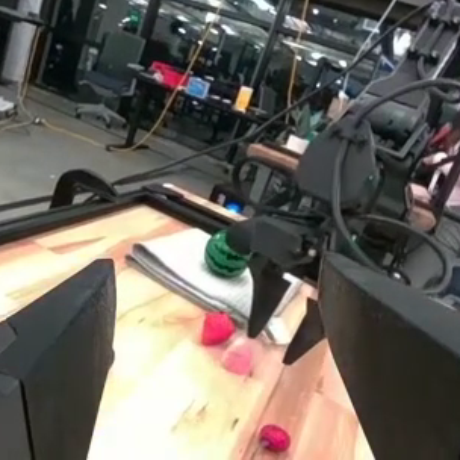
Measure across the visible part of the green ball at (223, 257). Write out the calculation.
Actual span ≈ 5.8 cm
Edges: (208, 242), (240, 274)
Span in the image = √((240 - 208)² + (274 - 242)²) = 45 px
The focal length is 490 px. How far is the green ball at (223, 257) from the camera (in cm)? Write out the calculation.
Depth = focal length × actual span / span in the image = 490 × 5.8 / 45 = 63.2 cm
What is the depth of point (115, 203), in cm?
76.2
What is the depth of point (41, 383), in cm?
6.3
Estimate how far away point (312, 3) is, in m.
4.39
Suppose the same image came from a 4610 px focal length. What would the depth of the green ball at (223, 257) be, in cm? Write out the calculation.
Depth = focal length × actual span / span in the image = 4610 × 5.8 / 45 = 594.2 cm
